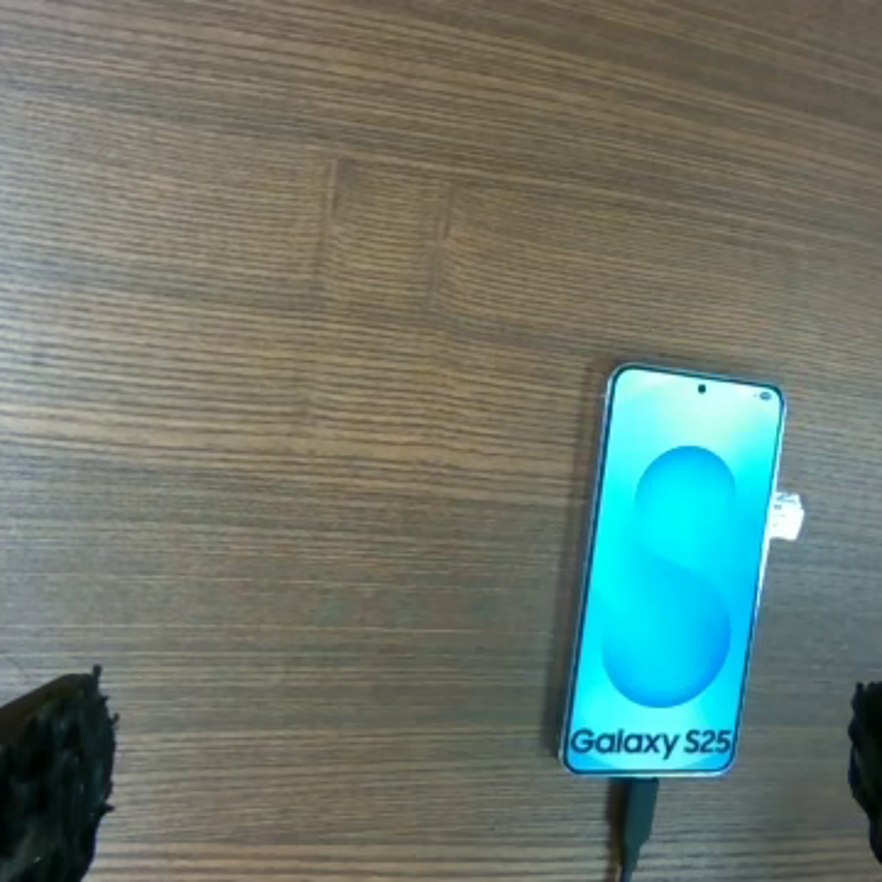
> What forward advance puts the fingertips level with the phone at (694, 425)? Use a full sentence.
To be level with the phone at (694, 425), the gripper must still advance 18.4 cm.
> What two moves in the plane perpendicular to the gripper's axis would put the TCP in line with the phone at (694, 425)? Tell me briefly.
It's 7.0 cm right and 4.5 cm down.
